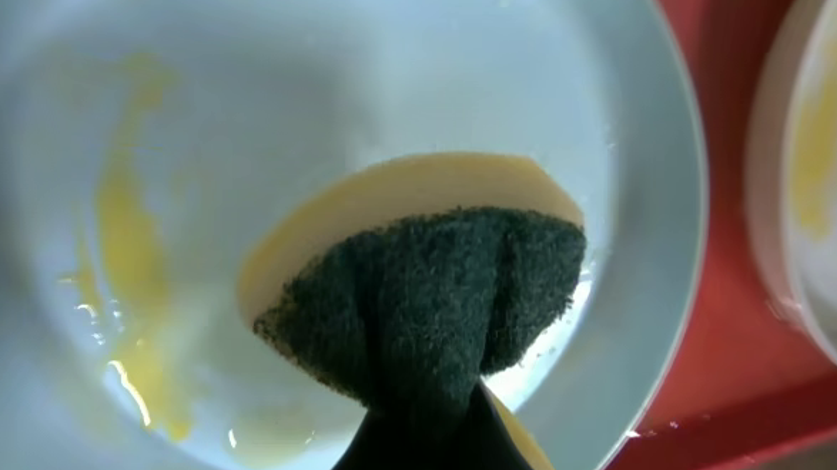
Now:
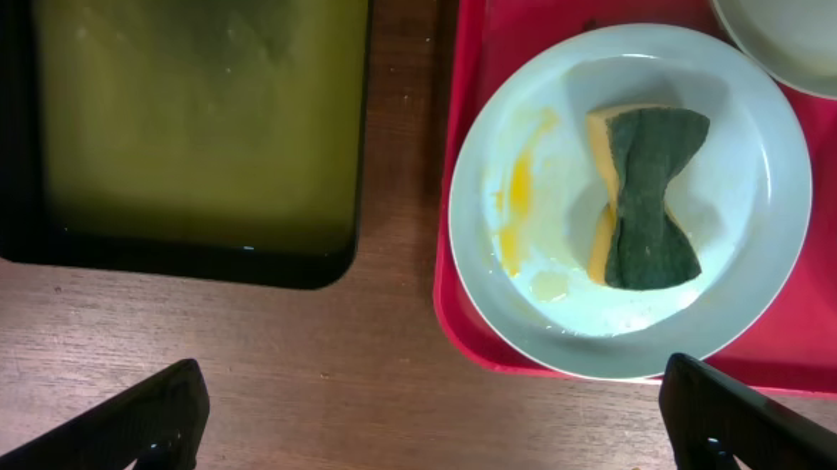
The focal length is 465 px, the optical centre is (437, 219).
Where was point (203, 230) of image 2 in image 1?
out of view
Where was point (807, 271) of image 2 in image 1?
[707, 266]
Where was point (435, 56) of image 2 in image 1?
out of view
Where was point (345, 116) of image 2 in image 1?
out of view
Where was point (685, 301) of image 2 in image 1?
[536, 372]
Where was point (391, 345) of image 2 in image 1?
out of view
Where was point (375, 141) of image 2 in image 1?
out of view
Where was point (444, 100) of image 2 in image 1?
out of view
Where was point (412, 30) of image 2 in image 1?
out of view
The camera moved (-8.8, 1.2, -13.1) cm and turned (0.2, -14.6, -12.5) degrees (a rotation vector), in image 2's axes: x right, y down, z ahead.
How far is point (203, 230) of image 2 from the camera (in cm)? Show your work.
In image 1: out of view, so can't triangulate
Estimated depth ≈ 26.0 cm
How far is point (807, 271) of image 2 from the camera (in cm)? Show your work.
In image 1: (707, 266)
Lens distortion: small
Without the rotation = (707, 266) rotated by (-0.2, 14.6, 12.5) degrees = (875, 362)
Parallax in y = 362 - 271 = 91 px
Pixels from centre = 362 - 219 = 143 px
Depth = (focal length * move down - pixels from centre * move ahead) / parallax = (465 * 1.2 - 143 * (-13.1)) / 91 = (558 - (-1873.3)) / 91 = 2431.3 / 91 = 26.7 cm
